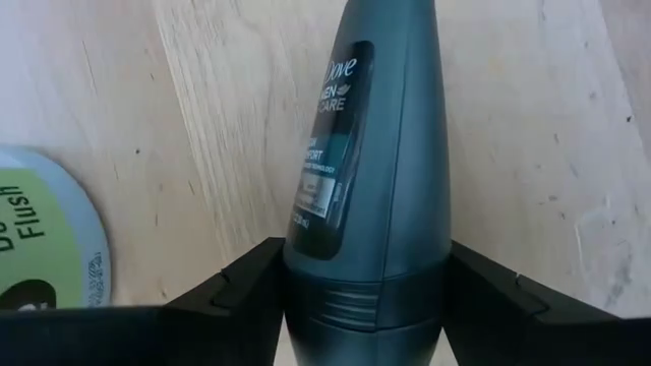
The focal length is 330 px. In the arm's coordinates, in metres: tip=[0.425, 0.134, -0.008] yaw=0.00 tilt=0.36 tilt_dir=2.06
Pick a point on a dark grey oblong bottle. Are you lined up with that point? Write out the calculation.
Dark grey oblong bottle: at (367, 249)
Going straight down, the gripper lands at: (358, 244)
Error right in the picture ~ 0.005 m
Error up in the picture ~ 0.006 m
Picture right, in the arm's axes = (cos(yaw), sin(yaw)) = (cos(0.00), sin(0.00)) = (1.000, 0.000)
Picture up, in the arm's axes = (-sin(yaw), cos(yaw)) = (0.000, 1.000)
Move = error right * picture right + error up * picture up = 0.005 * (1.000, 0.000) + 0.006 * (0.000, 1.000) = (0.005, 0.006) m
New position = tip + move = (0.425, 0.134) + (0.005, 0.006) = (0.430, 0.140) m
Distance to move = sqrt(0.005**2 + 0.006**2) = 0.008 m
Lined up (within 0.02 m)? 0.008 < 0.02, so yes
